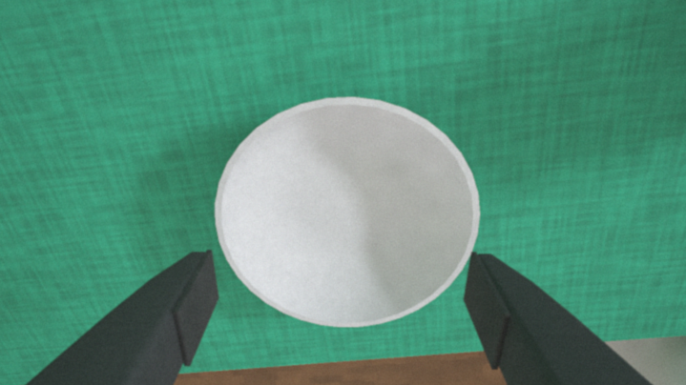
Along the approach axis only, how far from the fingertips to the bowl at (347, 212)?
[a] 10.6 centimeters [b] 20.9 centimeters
[a]
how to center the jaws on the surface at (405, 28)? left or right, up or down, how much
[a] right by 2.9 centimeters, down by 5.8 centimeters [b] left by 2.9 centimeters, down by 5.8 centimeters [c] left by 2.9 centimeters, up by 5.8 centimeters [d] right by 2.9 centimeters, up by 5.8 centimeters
[d]
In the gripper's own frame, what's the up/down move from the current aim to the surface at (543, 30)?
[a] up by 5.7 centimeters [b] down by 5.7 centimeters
[a]
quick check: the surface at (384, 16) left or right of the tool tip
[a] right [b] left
[a]
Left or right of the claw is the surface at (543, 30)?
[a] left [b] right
[b]
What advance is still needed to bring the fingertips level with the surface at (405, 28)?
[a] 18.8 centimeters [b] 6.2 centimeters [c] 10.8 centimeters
[c]
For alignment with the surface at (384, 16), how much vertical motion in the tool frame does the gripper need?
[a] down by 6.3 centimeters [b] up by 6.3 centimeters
[b]
